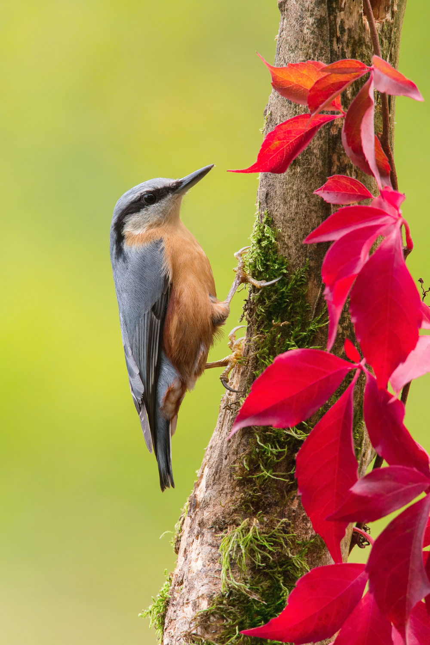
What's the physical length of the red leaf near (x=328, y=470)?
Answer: 7.3 centimetres
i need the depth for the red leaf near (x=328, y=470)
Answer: 29.5 centimetres
